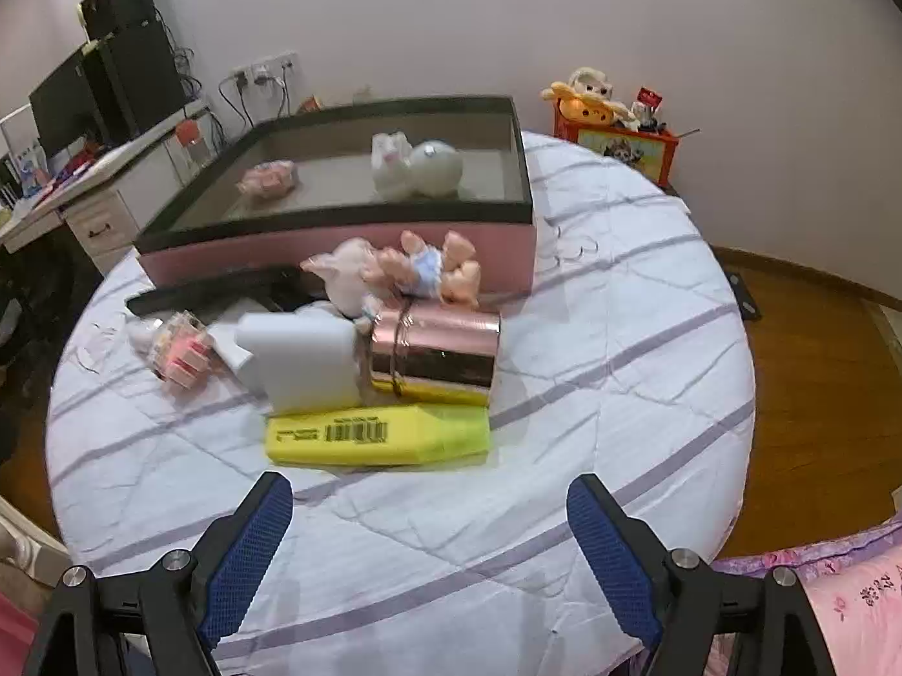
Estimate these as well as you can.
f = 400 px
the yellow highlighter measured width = 25 mm
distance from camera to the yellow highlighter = 167 mm
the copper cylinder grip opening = 51 mm
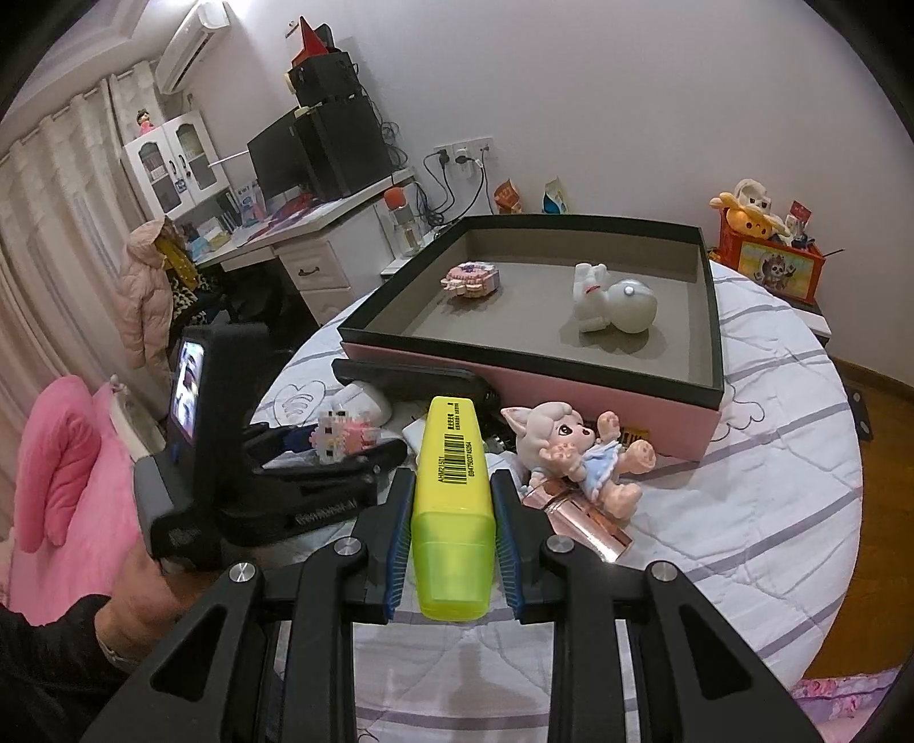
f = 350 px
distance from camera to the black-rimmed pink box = 156 mm
